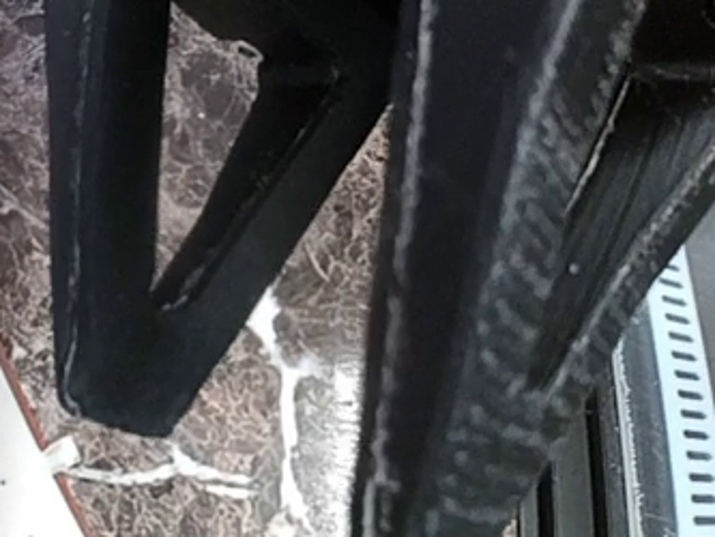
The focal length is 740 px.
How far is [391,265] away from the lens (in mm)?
51

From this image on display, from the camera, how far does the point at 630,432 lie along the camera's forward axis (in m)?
0.321

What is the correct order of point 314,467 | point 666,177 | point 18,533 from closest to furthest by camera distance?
point 666,177, point 18,533, point 314,467

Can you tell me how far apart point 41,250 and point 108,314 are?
20.2 centimetres

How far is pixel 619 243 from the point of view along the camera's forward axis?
0.223 feet

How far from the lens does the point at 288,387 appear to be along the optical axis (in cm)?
27.5

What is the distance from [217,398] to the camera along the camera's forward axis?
0.262 meters

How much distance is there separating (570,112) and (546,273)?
0.012 m

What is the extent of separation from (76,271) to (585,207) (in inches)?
2.17

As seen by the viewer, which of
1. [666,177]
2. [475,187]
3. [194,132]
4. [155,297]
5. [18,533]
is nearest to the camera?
[475,187]

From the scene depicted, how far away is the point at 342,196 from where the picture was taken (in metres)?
0.329

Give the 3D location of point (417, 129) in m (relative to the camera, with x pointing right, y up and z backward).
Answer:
(0.004, 0.009, -0.049)

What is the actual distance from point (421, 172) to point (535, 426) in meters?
0.025

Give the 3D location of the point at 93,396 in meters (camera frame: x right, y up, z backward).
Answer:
(-0.031, -0.015, -0.081)

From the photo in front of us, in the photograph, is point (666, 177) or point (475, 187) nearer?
point (475, 187)

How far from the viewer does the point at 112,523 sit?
22.6cm

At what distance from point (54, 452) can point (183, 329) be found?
0.463 feet

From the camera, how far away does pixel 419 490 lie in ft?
0.167

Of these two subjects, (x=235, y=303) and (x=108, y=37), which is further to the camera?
(x=235, y=303)

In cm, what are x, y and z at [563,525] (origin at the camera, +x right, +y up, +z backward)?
(8.6, -10.7, -28.7)

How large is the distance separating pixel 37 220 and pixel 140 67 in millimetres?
209

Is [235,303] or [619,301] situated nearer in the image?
[619,301]

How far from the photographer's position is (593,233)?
70 mm
